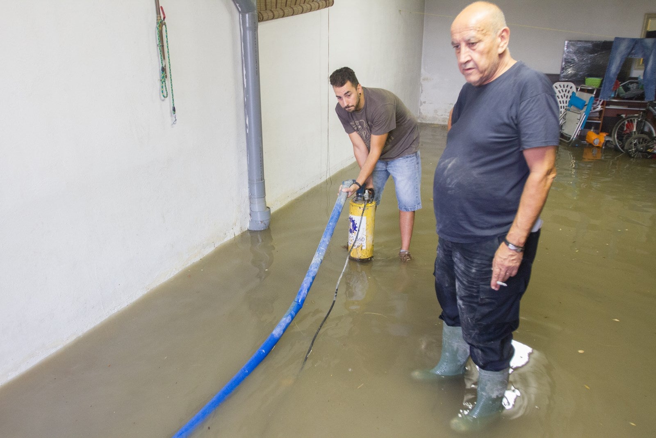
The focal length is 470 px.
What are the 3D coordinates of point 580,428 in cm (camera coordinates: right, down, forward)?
(94, 78, 173)

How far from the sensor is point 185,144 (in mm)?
2811

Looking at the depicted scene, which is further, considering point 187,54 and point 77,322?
point 187,54

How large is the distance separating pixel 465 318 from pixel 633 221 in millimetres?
2966

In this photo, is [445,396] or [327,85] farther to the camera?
[327,85]

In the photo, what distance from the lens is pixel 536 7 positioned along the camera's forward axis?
805cm

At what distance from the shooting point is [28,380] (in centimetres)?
196

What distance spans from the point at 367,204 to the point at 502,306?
1.37m

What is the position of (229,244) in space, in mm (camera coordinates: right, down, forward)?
(-702, 181, 3322)

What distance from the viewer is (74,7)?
1.99 metres

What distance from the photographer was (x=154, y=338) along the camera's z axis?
2246mm

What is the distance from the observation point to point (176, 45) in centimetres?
263

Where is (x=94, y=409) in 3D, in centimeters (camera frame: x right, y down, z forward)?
(-90, 74, 181)

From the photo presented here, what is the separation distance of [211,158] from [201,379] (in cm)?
155

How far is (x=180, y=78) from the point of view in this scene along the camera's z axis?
269cm

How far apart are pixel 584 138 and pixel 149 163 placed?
709 cm

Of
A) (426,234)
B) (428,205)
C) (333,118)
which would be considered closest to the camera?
(426,234)

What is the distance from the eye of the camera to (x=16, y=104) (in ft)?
5.96

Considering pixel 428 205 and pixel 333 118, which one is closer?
pixel 428 205

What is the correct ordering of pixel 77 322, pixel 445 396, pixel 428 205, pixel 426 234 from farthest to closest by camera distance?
1. pixel 428 205
2. pixel 426 234
3. pixel 77 322
4. pixel 445 396

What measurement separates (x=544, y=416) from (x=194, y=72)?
8.27 feet

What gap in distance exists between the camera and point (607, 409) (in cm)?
182

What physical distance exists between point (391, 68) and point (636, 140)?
3.43 m
